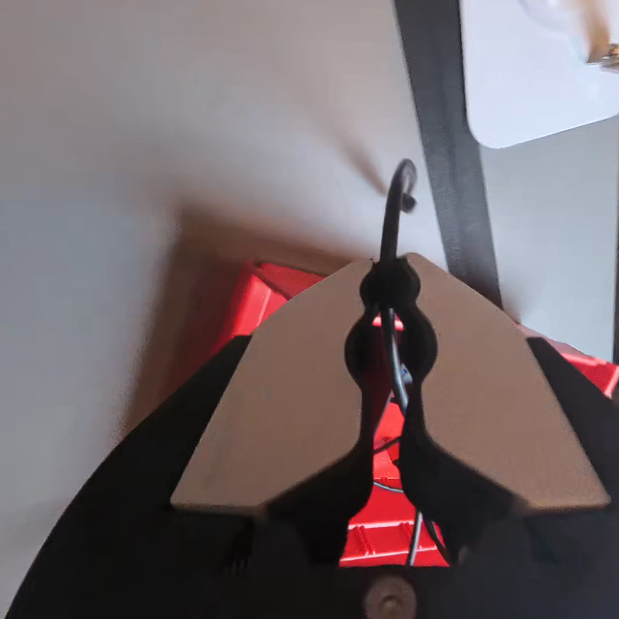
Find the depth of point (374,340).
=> Around 22.6 centimetres.
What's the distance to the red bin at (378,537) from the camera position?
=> Around 37.3 centimetres.
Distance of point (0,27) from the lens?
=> Around 23.4 centimetres.
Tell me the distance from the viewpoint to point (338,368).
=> Around 8.8 centimetres.
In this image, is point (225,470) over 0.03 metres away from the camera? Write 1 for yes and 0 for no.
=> 1
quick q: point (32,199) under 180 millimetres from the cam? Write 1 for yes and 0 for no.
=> 0
